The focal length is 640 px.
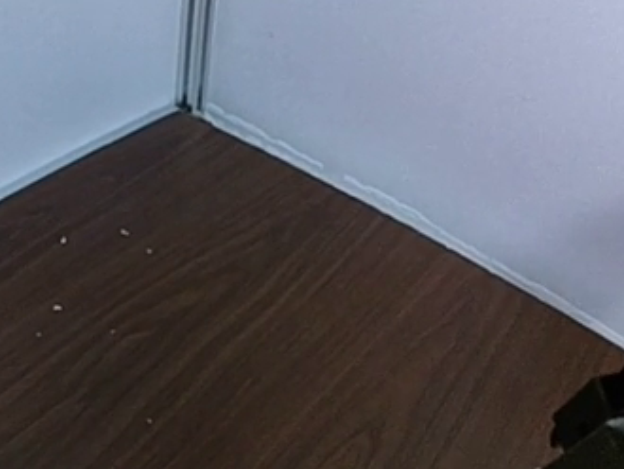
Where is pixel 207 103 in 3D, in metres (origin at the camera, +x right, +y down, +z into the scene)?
(-0.139, -0.178, 0.836)

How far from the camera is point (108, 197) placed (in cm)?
62.3

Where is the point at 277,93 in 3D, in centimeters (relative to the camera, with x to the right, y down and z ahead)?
(-4.1, -17.3, 77.0)

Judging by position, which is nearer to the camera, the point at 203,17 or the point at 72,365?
the point at 72,365

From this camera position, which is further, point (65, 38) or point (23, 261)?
point (65, 38)

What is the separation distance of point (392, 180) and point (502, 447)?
0.352 metres

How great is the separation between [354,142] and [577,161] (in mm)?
259

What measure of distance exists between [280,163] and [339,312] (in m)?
0.236

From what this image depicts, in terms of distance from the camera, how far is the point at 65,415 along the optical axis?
420 mm

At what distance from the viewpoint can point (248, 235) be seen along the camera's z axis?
2.021ft

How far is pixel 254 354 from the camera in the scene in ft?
1.642

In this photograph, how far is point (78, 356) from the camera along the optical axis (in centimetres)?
46.3

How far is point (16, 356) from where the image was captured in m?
0.449

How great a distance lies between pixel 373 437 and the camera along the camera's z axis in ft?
1.498

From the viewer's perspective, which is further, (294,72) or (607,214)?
(294,72)

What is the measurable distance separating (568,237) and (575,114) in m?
0.132

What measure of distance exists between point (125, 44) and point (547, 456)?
61.0 centimetres

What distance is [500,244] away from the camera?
0.686m

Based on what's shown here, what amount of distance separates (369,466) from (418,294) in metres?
0.199

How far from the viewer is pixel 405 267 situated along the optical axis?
620mm

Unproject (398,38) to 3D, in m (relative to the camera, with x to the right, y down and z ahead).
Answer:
(0.093, -0.207, 0.651)

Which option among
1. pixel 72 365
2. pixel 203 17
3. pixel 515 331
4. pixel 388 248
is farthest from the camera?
pixel 203 17

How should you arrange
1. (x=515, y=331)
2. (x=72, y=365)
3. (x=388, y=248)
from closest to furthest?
(x=72, y=365) → (x=515, y=331) → (x=388, y=248)
